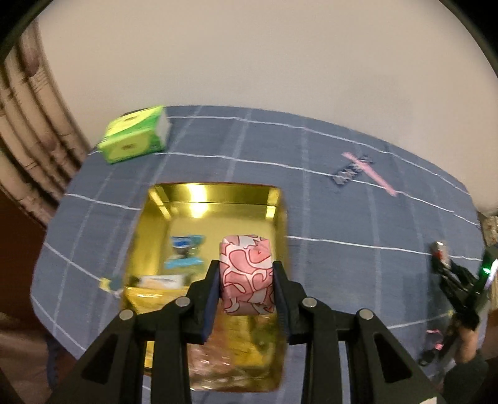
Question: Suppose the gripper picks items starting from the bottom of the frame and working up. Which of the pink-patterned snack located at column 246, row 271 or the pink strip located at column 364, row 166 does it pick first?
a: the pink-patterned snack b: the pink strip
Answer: a: the pink-patterned snack

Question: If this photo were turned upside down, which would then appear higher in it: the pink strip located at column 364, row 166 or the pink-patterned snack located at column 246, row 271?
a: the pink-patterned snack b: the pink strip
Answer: a: the pink-patterned snack

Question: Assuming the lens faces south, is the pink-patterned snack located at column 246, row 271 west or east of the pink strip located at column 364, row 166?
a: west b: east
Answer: b: east

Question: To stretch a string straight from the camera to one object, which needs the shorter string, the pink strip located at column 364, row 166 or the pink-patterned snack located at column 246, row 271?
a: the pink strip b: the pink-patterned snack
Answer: b: the pink-patterned snack

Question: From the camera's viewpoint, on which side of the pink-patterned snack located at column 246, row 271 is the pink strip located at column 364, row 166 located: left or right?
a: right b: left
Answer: a: right

